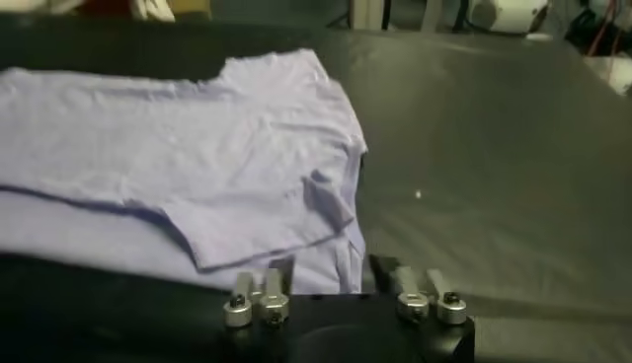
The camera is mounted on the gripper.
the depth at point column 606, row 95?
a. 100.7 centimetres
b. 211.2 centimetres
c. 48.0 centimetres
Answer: c
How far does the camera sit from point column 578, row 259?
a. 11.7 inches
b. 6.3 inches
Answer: a
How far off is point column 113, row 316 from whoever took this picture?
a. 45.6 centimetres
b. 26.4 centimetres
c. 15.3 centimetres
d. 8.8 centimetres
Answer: b
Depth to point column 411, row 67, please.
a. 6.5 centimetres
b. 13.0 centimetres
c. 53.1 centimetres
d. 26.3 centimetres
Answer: c
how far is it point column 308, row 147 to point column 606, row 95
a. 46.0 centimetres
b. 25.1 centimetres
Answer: a
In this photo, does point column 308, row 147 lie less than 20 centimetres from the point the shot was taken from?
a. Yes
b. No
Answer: b
